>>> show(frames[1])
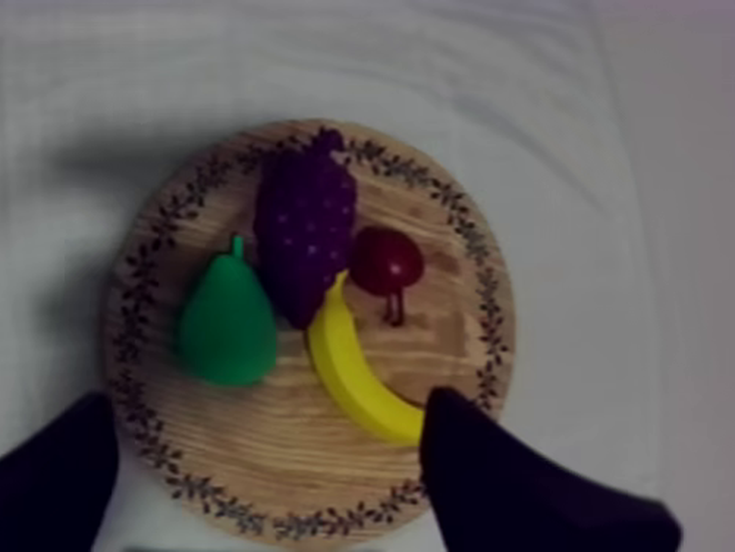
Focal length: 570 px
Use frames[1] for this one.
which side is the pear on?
left
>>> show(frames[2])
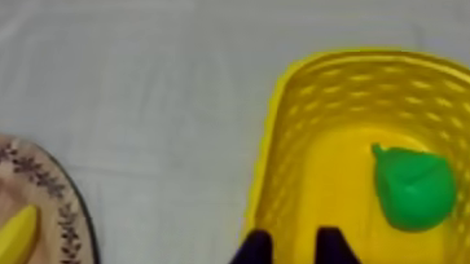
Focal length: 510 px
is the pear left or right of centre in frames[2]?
right
